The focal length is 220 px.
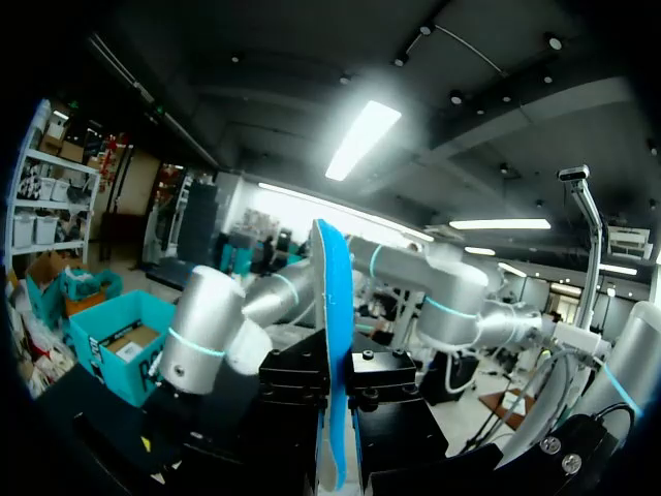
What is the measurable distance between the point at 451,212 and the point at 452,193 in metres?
1.307

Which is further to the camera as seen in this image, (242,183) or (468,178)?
(242,183)

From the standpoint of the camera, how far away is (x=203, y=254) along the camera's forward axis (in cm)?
161.6

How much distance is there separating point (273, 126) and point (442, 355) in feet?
15.668

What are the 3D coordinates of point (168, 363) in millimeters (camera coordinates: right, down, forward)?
(-241, 150, 208)

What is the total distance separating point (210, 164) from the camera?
5.030m

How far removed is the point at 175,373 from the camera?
0.204 metres

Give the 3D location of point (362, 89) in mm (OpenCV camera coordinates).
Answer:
(274, -2090, 2146)

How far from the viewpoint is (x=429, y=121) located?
2402 millimetres

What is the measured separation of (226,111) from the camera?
3220mm

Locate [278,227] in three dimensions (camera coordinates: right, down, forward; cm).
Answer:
(-174.3, -80.0, 598.3)

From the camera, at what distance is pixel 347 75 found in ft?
6.298

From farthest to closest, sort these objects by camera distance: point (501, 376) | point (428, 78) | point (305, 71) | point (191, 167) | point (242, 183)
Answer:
1. point (242, 183)
2. point (191, 167)
3. point (501, 376)
4. point (305, 71)
5. point (428, 78)

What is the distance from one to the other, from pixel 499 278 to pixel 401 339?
4.969 metres

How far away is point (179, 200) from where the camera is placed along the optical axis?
10.423 feet

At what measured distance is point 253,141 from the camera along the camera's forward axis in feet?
15.122

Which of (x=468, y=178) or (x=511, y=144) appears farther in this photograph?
(x=468, y=178)

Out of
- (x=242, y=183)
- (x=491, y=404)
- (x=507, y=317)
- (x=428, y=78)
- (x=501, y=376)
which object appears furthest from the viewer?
(x=242, y=183)

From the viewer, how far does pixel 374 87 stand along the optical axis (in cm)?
205.4

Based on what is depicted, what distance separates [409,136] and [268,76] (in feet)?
7.029

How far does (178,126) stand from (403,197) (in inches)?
223.35

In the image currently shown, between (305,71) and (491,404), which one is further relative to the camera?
(305,71)

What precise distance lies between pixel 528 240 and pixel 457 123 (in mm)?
4473
